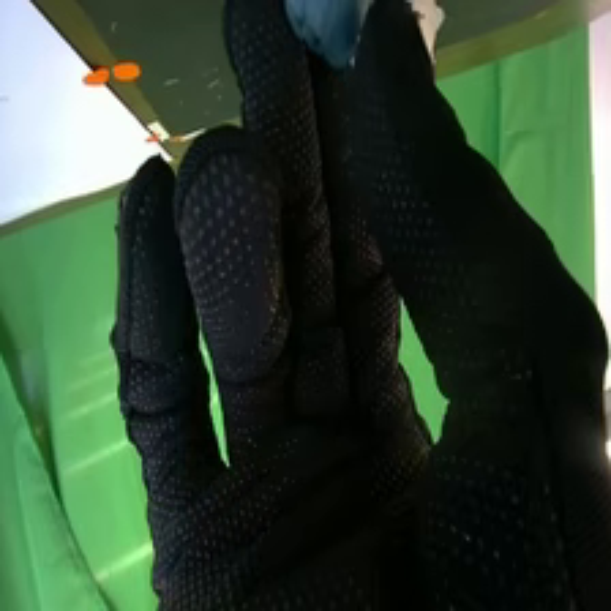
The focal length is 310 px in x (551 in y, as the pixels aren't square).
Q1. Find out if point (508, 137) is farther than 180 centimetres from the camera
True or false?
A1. False.

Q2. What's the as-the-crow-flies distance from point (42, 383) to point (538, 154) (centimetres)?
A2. 133.4 centimetres.

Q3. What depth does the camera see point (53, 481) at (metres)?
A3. 0.720 metres.

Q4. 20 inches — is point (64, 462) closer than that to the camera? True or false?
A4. False.

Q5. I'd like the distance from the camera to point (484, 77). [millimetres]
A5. 844 millimetres.

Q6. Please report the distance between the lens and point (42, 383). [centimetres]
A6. 70.3 centimetres.

